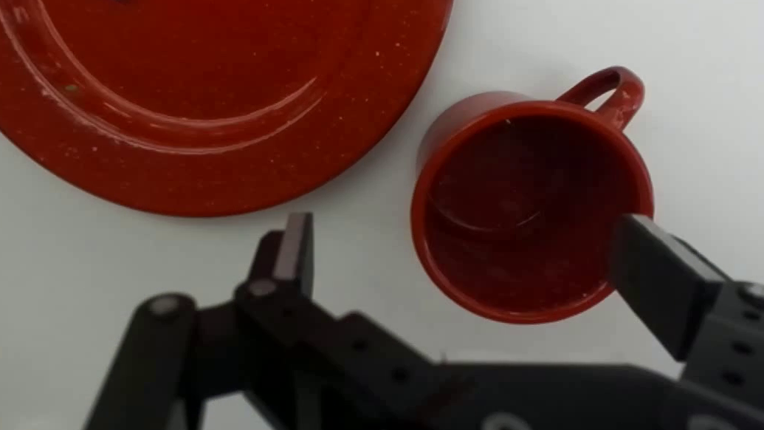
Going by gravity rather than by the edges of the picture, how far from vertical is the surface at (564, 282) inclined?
~4°

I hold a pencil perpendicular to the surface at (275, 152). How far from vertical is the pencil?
~10°

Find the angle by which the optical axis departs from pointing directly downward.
~21°

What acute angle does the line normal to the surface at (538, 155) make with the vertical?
~3°

